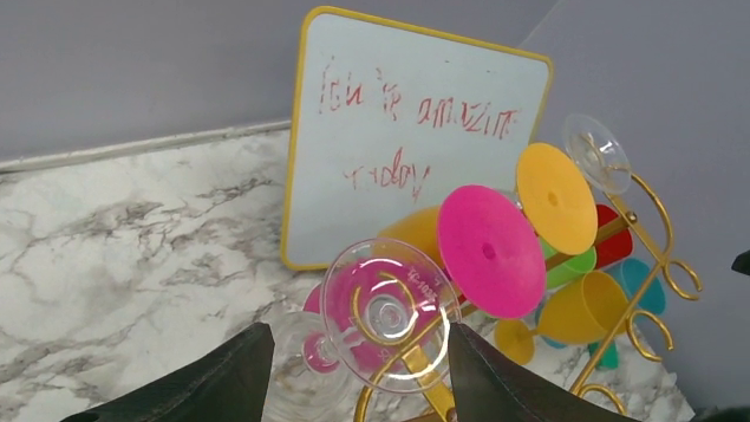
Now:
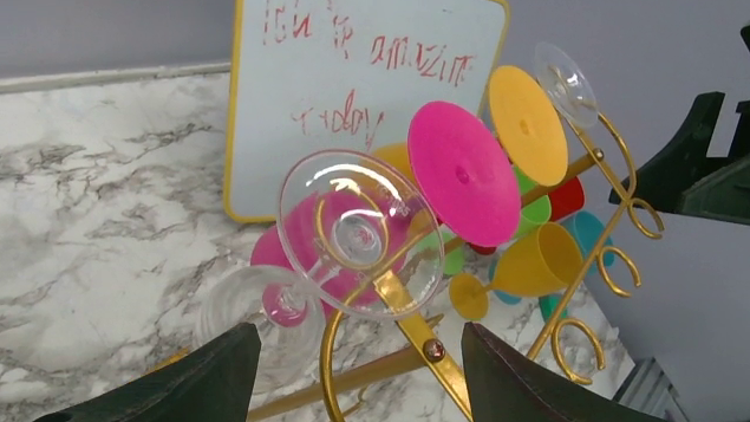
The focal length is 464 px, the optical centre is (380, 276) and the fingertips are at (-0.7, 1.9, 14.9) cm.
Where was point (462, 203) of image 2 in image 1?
[486, 279]
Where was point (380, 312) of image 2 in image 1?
[410, 386]
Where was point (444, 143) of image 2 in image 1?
[471, 223]
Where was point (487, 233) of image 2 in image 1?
[510, 306]
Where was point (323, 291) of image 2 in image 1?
[353, 357]
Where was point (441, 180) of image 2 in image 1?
[467, 258]
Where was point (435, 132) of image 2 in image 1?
[463, 214]
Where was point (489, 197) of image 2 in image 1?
[514, 271]
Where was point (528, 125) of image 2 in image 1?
[557, 197]
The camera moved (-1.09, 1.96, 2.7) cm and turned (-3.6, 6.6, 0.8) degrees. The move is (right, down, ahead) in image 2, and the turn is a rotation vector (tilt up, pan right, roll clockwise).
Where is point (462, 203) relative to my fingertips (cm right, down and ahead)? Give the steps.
In image 1: (486, 279)
Lens distortion: small
Without the rotation = (486, 279) rotated by (3.6, -6.6, -0.8) degrees = (431, 249)
Disparity in y = 249 − 203 = 46 px
Pixels from centre = 249 − 276 = -27 px
Depth = (focal length × move down − pixels from centre × move ahead) ÷ disparity = (464 × 1.96 − (-27) × 2.7) ÷ 46 = (909.44 − (-72.9)) ÷ 46 = 982.34 ÷ 46 = 21.4 cm
Right of the camera = (x − centre x) × depth ÷ focal length = (462 − 380) × 21.4 ÷ 464 = 3.8 cm
Down from the camera = (y − centre y) × depth ÷ focal length = (203 − 276) × 21.4 ÷ 464 = -3.4 cm
From the fingertips = (right, down, depth) − fingertips = (3.8, -3.4, 21.4) − (-0.7, 1.9, 14.9) = (4.5, -5.3, 6.5) cm
Would the fingertips close on that exact spot? no
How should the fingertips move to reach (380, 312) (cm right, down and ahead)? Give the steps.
In image 1: (410, 386)
Lens distortion: small
Without the rotation = (410, 386) rotated by (3.6, -6.6, -0.8) degrees = (358, 355)
Disparity in y = 355 − 312 = 43 px
Pixels from centre = 355 − 276 = 79 px
Depth = (focal length × move down − pixels from centre × move ahead) ÷ disparity = (464 × 1.96 − 79 × 2.7) ÷ 43 = (909.44 − 213.3) ÷ 43 = 696.14 ÷ 43 = 16.2 cm
Right of the camera = (x − centre x) × depth ÷ focal length = (380 − 380) × 16.2 ÷ 464 = 0.0 cm
Down from the camera = (y − centre y) × depth ÷ focal length = (312 − 276) × 16.2 ÷ 464 = 1.3 cm
From the fingertips = (right, down, depth) − fingertips = (0.0, 1.3, 16.2) − (-0.7, 1.9, 14.9) = (0.7, -0.6, 1.3) cm
Would the fingertips close on that exact spot? maybe
